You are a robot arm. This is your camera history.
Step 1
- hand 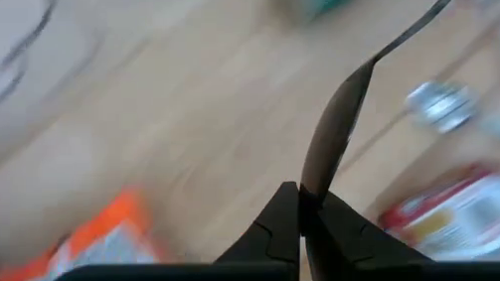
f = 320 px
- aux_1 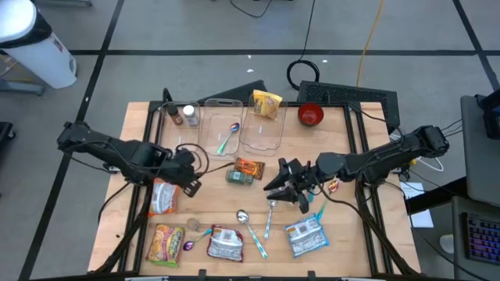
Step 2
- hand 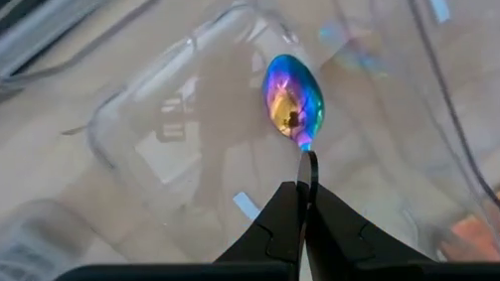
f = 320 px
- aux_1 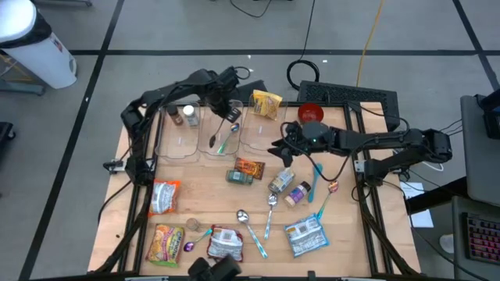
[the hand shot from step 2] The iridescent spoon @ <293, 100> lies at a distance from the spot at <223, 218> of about 9.3cm.
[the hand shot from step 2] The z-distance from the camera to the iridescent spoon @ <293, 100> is 18.0cm.
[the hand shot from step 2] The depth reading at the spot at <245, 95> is 20.1cm.
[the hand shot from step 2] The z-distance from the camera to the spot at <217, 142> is 20.6cm.
